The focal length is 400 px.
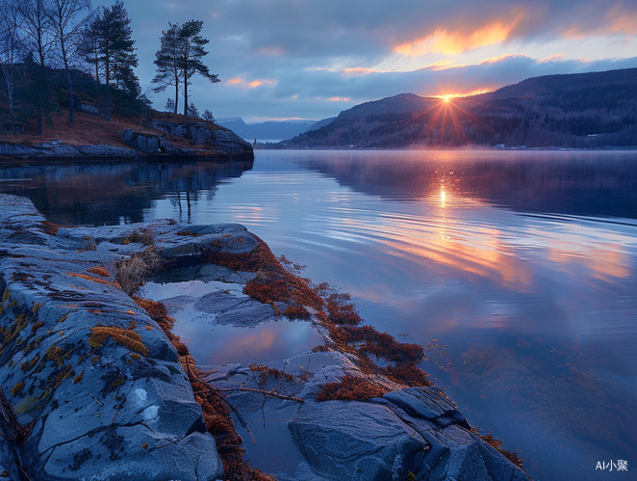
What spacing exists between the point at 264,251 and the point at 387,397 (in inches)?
283

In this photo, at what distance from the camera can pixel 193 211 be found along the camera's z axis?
806 inches

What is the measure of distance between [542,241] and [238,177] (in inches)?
1252

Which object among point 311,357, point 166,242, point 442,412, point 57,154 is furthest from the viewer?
point 57,154

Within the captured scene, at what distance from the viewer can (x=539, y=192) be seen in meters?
29.6

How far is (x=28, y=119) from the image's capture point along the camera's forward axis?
48.4 m

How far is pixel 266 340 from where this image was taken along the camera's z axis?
6.69 metres

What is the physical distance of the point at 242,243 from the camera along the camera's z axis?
1126 centimetres

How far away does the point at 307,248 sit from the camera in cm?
1405

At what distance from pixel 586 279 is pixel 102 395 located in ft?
37.3

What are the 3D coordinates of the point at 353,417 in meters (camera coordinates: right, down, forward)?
(0.37, 1.86, 4.24)

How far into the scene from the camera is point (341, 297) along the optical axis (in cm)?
945

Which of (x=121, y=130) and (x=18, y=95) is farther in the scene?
(x=121, y=130)

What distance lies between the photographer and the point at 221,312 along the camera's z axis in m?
7.71

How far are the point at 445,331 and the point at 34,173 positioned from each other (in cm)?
3811

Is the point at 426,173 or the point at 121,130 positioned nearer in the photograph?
the point at 426,173

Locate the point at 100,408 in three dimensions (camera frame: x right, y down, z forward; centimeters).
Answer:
(-172, 132, 318)

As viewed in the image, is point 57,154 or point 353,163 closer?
point 57,154

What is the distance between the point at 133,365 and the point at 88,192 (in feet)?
81.0

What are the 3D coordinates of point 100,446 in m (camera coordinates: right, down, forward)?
(-1.57, 1.48, 2.90)

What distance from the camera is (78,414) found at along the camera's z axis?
10.3 ft

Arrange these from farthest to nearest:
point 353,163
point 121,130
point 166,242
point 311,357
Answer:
point 353,163
point 121,130
point 166,242
point 311,357

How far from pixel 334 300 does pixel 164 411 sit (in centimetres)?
625
